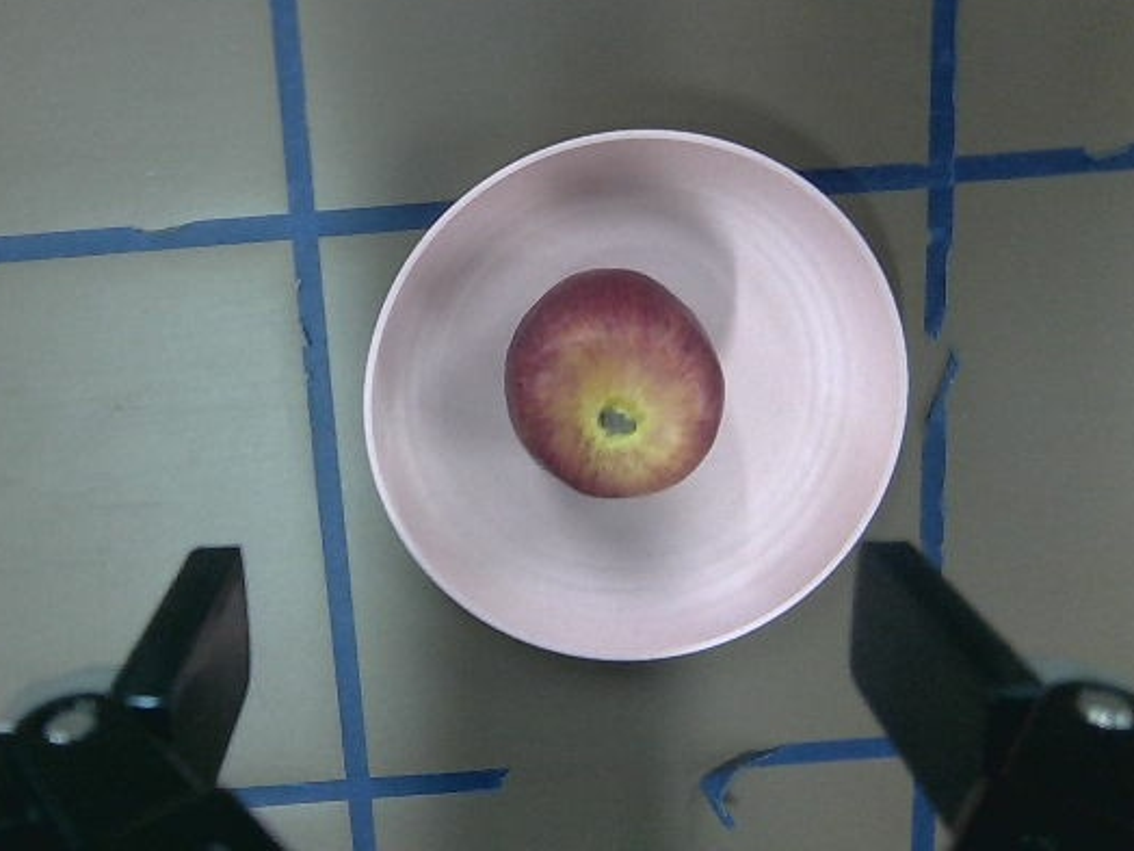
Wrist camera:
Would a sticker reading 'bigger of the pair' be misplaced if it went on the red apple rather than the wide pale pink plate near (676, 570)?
yes
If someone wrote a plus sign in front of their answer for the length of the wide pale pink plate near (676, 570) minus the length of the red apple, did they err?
no
